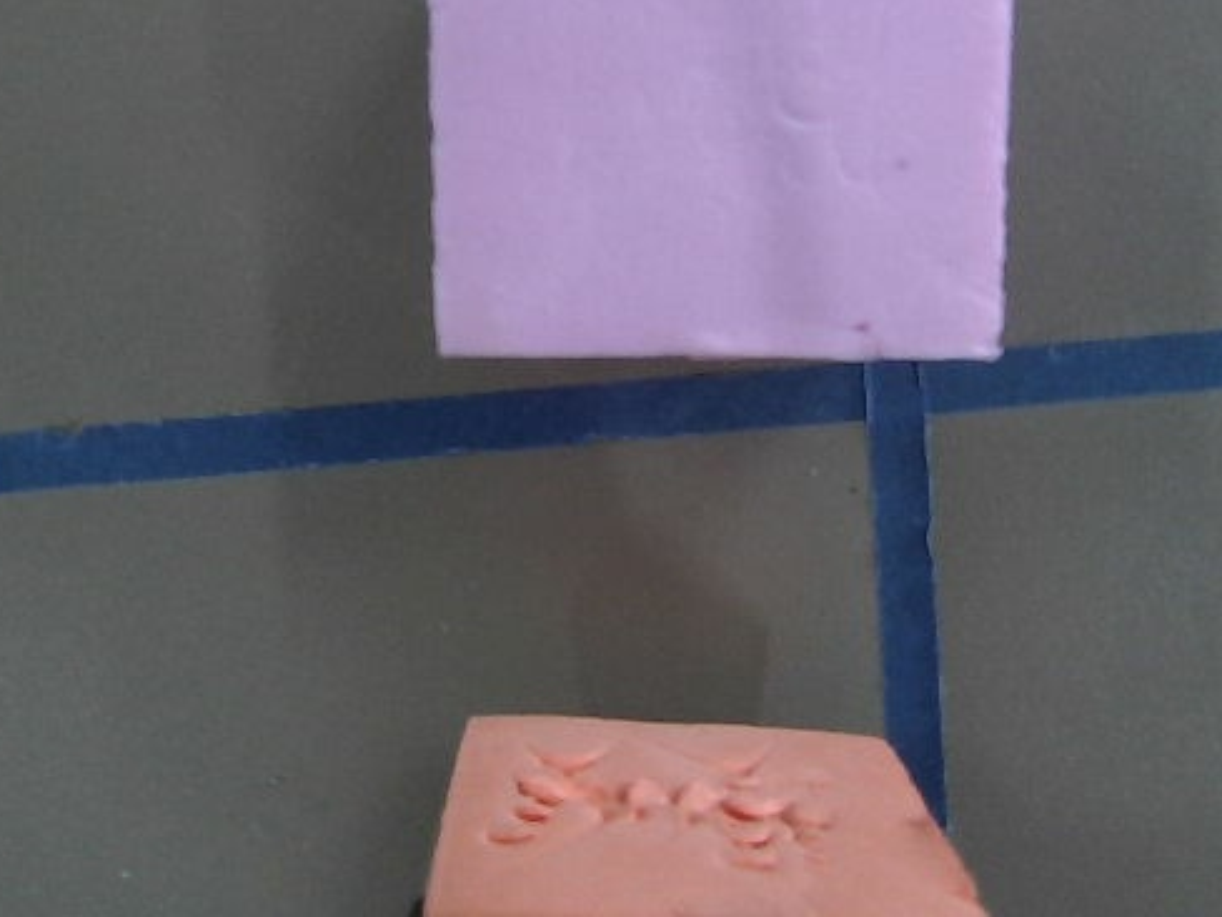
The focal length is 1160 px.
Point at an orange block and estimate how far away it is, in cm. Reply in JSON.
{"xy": [682, 830], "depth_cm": 13.8}
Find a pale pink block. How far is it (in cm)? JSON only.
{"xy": [717, 73], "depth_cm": 12.3}
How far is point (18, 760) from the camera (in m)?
0.187
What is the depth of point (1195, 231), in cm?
18.6
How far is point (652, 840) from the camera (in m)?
0.136
